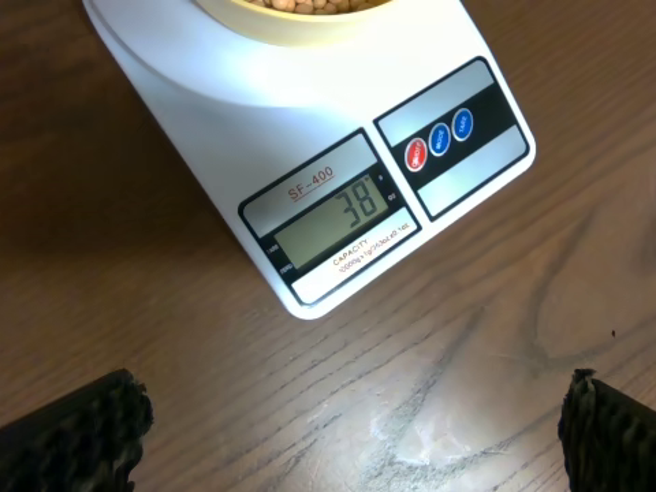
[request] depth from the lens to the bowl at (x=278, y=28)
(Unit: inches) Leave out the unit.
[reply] 5.7
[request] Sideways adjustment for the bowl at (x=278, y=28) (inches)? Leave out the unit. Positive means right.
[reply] -1.0
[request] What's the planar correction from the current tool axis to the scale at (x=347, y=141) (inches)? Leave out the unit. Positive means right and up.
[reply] -0.2, 1.1
